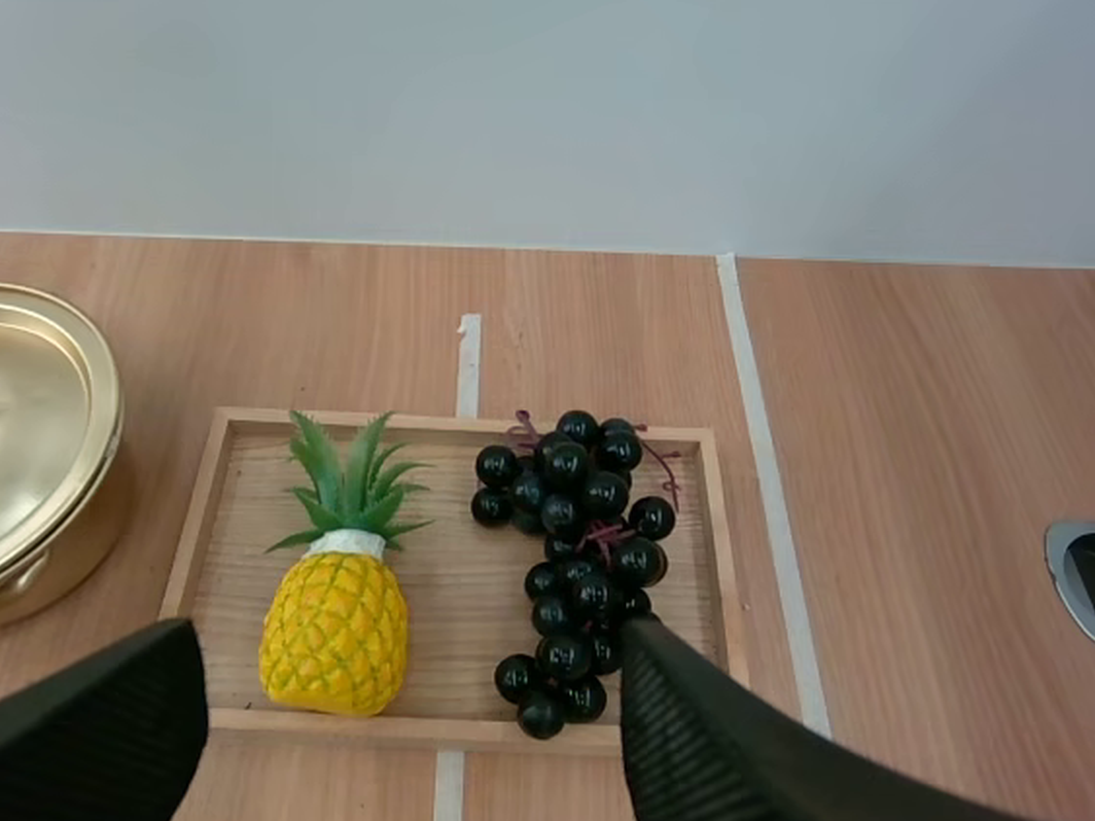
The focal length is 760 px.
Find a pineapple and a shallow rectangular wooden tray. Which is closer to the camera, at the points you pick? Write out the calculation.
Pineapple: at (333, 627), depth: about 29.0 cm
Shallow rectangular wooden tray: at (459, 569), depth: about 36.5 cm
Compare the depths: 29.0 < 36.5
Closer to the camera: pineapple
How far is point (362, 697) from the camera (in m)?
0.291
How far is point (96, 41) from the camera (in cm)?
37.6
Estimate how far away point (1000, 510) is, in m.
0.398
